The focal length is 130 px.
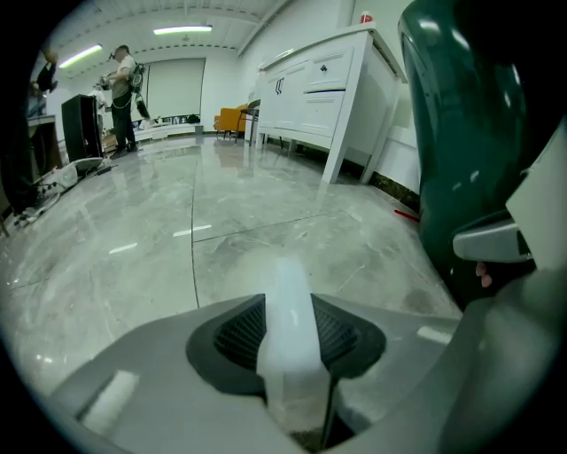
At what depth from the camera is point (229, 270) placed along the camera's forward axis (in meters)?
0.177

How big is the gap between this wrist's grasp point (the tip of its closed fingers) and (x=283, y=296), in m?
0.064

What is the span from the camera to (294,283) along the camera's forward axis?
18.3cm

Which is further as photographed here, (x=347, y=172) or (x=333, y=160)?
(x=347, y=172)

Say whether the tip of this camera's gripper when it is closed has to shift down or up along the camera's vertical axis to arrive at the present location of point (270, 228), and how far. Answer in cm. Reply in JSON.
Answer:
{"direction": "up", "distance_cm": 5.2}

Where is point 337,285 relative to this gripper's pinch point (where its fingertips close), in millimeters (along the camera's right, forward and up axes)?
(70, 77, -34)

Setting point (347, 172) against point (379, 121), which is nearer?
point (379, 121)

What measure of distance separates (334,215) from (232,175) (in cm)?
40.3

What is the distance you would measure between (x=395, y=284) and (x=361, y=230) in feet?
0.511

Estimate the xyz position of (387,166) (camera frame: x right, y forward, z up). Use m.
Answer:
(0.645, 0.681, 0.389)

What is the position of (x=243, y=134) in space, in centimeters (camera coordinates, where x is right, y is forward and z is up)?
(-82.2, 221.1, 180.8)

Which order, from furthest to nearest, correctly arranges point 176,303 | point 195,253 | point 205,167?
point 205,167, point 195,253, point 176,303

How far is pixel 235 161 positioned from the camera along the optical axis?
658 mm

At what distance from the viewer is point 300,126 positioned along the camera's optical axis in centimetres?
64.5

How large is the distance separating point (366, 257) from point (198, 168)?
2.318 feet

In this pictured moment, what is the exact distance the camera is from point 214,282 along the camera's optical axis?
0.159 m

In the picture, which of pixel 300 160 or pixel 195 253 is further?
pixel 300 160

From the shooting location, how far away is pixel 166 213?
0.803 ft

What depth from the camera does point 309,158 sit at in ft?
3.889

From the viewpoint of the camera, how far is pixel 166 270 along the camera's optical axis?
15.1 cm

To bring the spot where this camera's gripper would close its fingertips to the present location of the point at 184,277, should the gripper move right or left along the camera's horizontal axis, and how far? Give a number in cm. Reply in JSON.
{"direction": "left", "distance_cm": 14.7}

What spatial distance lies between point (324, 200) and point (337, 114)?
0.407 metres

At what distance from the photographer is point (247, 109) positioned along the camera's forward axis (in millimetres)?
1094

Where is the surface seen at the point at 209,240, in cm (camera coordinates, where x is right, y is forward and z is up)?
(-13.2, 21.2, -2.3)

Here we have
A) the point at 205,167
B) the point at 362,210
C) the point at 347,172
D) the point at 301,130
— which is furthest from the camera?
the point at 347,172

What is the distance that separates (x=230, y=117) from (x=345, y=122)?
225.1 centimetres

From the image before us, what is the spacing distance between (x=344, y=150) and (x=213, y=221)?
589 mm
